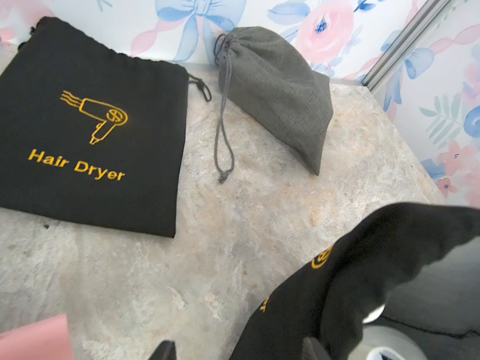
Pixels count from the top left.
If the items were numbered upward starting from the bottom of the picture, which of the black pouch @ <66, 146> or the grey pouch @ <270, 82> gets the smaller number?
the black pouch

If you kept only the pixel columns with index below width / 2, would the black pouch @ <66, 146> still be visible?
yes

Which direction in the camera image, right or left, would you advise sending the gripper so it ends up nearer the grey pouch @ <270, 82>?
right

If the gripper and the grey pouch @ <270, 82> were listed in the camera's left-to-right order, would the grey pouch @ <270, 82> come first?
no

Sorting the grey pouch @ <270, 82> and the black pouch @ <66, 146> by pixel row counted from the top, smallest first, which ends up first in the list: the grey pouch @ <270, 82> or the black pouch @ <66, 146>?
the grey pouch

